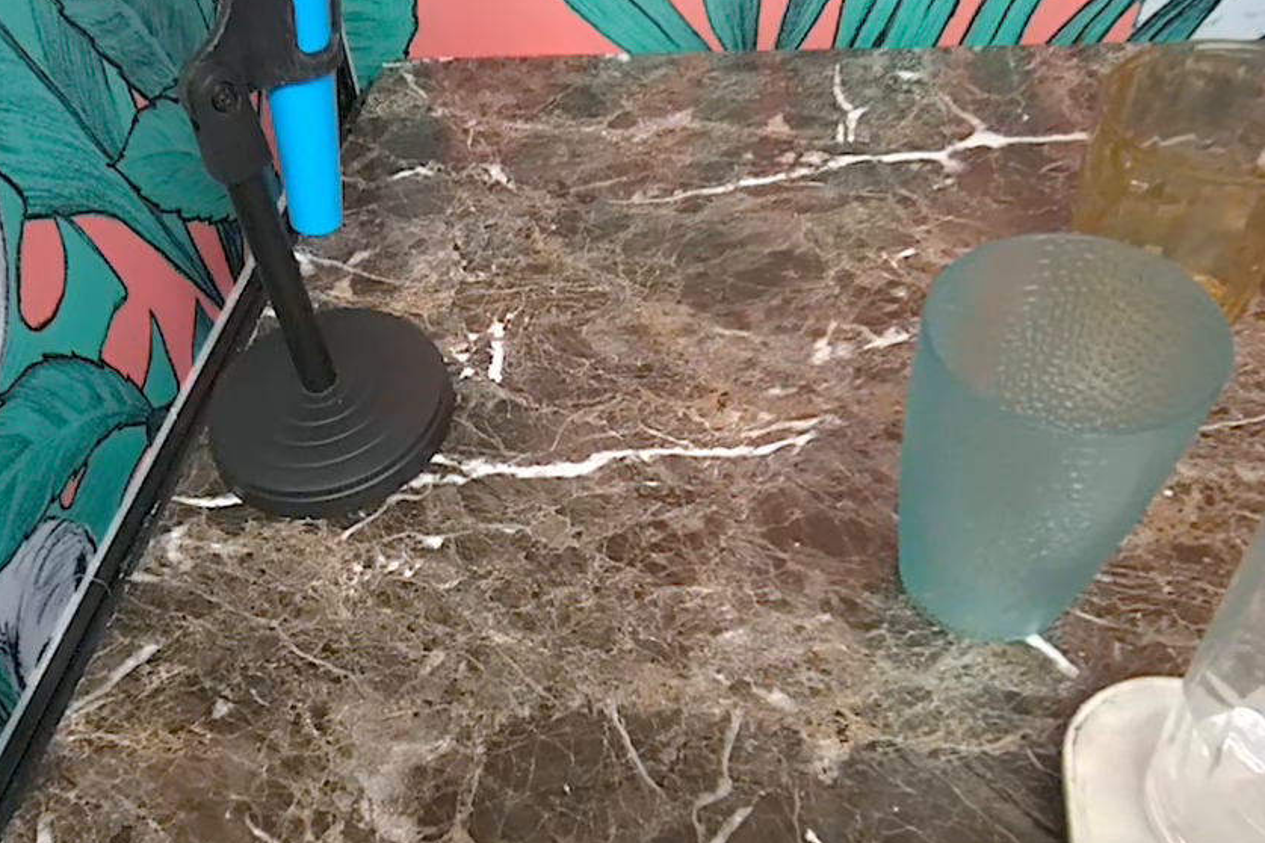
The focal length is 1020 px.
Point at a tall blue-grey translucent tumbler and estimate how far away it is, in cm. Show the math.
Position in the image: (1075, 340)
Opposite edges: (914, 354), (1148, 501)
Size in the image = sqrt((1148 - 914)^2 + (501 - 354)^2) = 276 px
True size: about 7.5 cm
Depth = focal length * true size / size in the image = 1020 * 7.5 / 276 = 27.7 cm
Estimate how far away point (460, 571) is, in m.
0.417
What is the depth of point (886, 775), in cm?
34.1
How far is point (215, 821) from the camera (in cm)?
36.9
